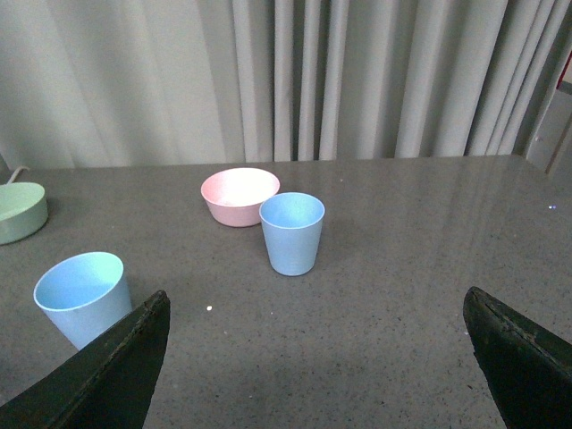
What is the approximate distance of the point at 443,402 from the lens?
0.989ft

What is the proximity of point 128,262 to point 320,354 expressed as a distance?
0.280 m

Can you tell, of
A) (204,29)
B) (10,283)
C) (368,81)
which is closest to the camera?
(10,283)

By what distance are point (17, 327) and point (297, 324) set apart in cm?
30.2

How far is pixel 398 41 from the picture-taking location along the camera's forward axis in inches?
24.06

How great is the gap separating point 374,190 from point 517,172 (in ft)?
0.940

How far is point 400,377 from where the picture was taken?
0.322 meters

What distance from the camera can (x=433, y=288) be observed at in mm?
415

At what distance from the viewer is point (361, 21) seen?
0.583 metres

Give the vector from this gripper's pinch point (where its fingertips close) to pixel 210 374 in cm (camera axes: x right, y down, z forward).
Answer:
(-7.8, 12.2, 22.8)

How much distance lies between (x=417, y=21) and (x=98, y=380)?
684 mm

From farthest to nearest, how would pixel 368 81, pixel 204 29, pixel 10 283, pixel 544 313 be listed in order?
pixel 368 81 > pixel 204 29 > pixel 10 283 > pixel 544 313

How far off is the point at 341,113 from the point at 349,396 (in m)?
0.508

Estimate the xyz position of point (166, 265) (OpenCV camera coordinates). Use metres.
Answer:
(-0.155, 0.061, 0.459)

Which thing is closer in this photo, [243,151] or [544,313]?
[544,313]

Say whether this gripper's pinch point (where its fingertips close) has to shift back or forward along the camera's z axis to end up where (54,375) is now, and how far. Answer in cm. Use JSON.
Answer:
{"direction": "back", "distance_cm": 3.4}

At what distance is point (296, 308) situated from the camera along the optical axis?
393 mm

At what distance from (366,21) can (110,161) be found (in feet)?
1.804

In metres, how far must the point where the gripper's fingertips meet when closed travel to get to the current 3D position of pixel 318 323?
0.290

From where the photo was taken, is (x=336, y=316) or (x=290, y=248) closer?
(x=336, y=316)

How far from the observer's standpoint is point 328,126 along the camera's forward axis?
673 millimetres

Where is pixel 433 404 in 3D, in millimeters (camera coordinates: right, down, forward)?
(126, 158, 301)

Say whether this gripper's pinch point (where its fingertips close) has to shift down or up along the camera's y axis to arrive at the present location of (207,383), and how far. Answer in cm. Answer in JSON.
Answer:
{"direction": "down", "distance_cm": 12.7}

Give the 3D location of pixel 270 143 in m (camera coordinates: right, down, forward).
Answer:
(-0.031, -0.149, 0.702)

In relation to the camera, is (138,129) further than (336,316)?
Yes

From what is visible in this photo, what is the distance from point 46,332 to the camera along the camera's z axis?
37.3 centimetres

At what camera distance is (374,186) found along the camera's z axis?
2.062 ft
